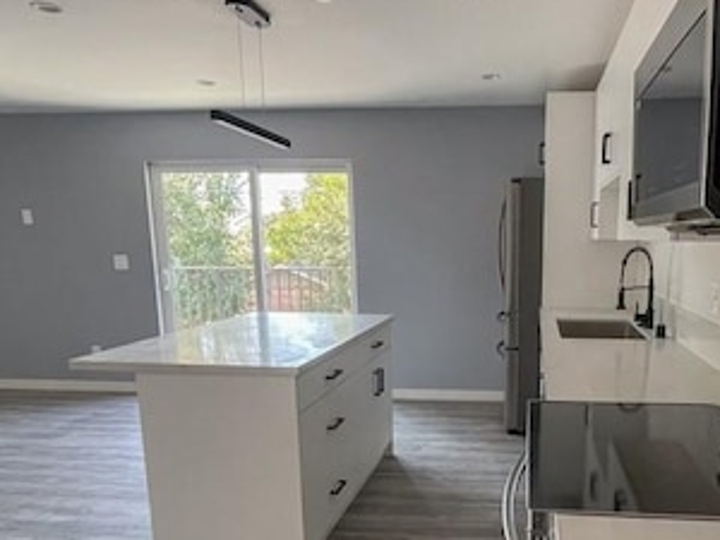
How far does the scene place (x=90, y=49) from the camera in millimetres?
3849

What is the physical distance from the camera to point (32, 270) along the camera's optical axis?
6088 millimetres

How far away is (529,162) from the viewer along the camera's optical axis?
4.86 metres

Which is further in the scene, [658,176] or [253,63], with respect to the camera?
[253,63]

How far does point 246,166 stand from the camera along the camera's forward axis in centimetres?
558

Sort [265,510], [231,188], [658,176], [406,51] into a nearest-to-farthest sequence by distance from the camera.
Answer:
[658,176]
[265,510]
[406,51]
[231,188]

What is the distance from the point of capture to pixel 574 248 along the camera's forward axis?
3.83 meters

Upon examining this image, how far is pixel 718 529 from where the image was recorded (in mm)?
771

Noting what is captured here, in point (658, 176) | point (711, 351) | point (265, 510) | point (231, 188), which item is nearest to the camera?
point (658, 176)

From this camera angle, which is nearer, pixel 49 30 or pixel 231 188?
pixel 49 30

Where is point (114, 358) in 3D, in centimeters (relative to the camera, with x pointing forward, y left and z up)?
(242, 85, -35)

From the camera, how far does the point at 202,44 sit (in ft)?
12.1

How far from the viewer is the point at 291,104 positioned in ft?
16.8

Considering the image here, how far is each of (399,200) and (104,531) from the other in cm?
316

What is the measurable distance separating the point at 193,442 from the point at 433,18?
213 centimetres

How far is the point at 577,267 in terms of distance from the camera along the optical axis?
384 centimetres

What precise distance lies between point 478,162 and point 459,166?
0.16 m

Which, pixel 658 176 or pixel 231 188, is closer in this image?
pixel 658 176

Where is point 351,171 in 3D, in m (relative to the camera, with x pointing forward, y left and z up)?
(5.25, 0.00, 0.75)

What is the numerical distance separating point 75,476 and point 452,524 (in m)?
2.29

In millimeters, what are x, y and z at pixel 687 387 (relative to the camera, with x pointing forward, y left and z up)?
(1677, -991, -350)

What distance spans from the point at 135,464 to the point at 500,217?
309cm

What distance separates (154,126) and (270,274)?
4.93ft
